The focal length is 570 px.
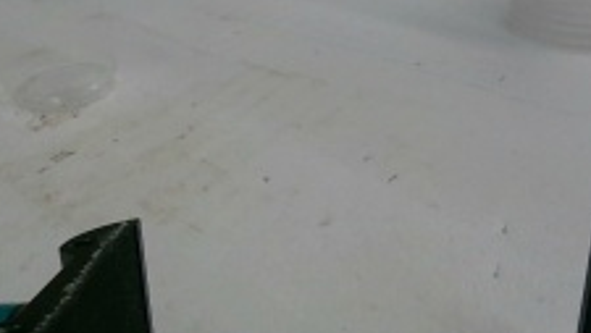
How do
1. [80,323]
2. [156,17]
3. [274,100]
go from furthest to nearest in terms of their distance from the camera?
[156,17], [274,100], [80,323]

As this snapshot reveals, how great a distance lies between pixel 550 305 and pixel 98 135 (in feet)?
0.580

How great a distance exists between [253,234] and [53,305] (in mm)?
109

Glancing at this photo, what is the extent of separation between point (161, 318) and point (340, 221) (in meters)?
0.063

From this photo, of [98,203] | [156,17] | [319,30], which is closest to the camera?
[98,203]

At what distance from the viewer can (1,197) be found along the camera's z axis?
0.203 meters

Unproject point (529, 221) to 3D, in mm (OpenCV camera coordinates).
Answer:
(73, 17, 176)

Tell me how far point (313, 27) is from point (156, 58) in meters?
0.082

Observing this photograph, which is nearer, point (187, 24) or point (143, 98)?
point (143, 98)

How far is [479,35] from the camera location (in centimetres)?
28.7

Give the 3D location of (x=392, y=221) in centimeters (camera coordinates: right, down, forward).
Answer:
(3.1, 1.8, 18.0)

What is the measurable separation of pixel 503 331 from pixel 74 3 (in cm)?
20.1

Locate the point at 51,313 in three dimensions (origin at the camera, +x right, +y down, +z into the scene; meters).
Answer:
(-0.030, 0.018, 0.069)

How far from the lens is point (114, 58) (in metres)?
0.268

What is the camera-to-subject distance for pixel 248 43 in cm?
29.5

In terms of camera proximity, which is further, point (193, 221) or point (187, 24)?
point (187, 24)

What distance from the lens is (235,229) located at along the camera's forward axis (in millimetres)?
182

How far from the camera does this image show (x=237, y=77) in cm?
26.6

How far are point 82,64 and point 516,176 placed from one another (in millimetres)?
180

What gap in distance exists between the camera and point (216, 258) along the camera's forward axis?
0.564 ft

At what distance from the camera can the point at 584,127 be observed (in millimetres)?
216

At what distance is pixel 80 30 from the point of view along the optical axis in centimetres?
24.3
